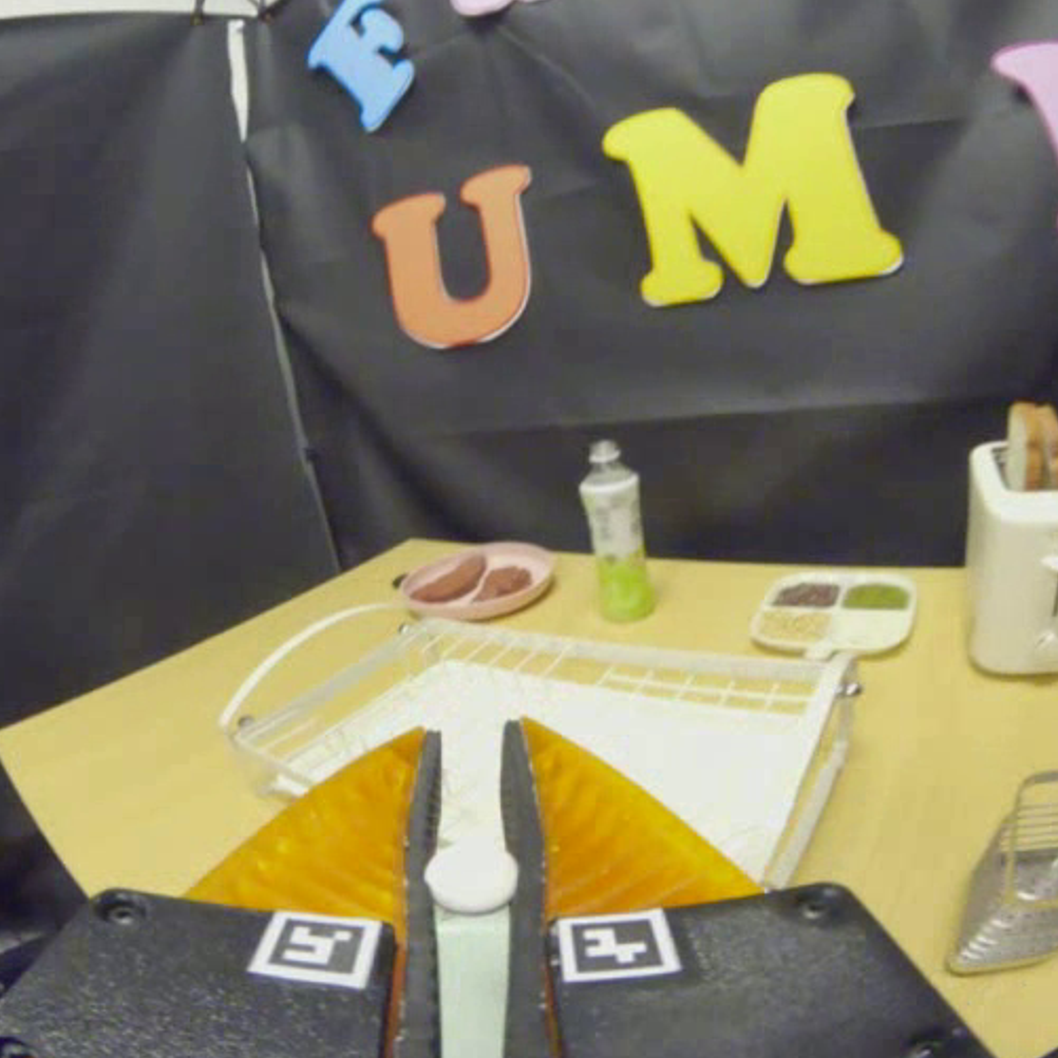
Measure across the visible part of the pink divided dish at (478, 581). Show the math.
Real span ≈ 19.6 cm
Edge pixels: (402, 592), (553, 575)
Apparent span = √((553 − 402)² + (592 − 575)²) = 152 px
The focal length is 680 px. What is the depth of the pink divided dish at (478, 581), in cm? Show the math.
Depth = focal length × real span ÷ apparent span = 680 × 19.6 ÷ 152 = 87.7 cm
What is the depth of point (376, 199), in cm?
108.3
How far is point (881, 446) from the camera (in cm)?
71.6
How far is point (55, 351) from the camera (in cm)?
88.6
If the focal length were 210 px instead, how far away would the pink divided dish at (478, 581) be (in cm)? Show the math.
Depth = focal length × real span ÷ apparent span = 210 × 19.6 ÷ 152 = 27.1 cm
